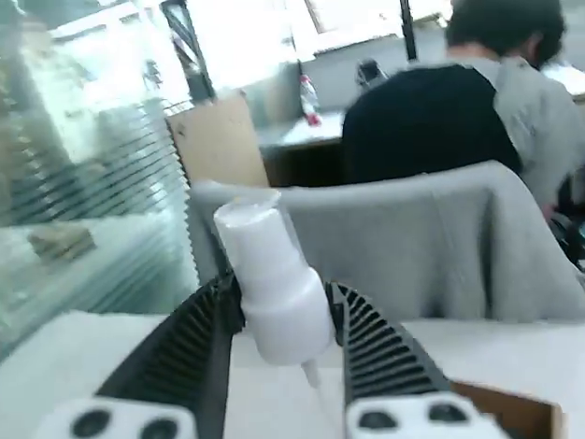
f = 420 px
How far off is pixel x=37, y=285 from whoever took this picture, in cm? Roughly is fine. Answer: About 81 cm from the camera.
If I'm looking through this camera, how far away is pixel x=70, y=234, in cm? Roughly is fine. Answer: The depth is 89 cm.
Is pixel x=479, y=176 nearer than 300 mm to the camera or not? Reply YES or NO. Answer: NO
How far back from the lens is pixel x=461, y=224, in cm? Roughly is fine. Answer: 49 cm from the camera.
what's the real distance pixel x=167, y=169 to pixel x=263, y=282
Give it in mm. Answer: Looks like 1113 mm.
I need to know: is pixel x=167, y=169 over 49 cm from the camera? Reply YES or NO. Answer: YES
